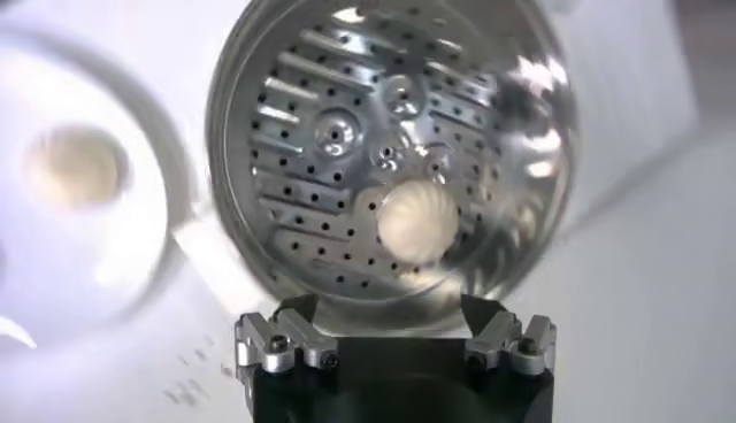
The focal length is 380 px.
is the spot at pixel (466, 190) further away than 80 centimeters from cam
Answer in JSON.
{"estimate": false}

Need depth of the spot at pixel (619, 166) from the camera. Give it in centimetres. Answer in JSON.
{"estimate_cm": 62.7}

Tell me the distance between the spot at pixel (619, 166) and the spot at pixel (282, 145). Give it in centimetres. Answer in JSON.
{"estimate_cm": 57.9}

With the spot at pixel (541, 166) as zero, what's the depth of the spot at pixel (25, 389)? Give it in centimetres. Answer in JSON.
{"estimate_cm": 7.7}

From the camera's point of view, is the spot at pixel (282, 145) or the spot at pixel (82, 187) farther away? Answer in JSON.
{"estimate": "spot at pixel (82, 187)"}

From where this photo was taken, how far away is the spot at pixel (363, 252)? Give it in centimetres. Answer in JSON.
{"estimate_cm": 35.7}

